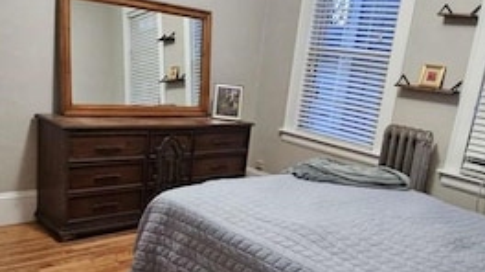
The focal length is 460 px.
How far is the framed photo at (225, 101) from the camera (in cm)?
376.6
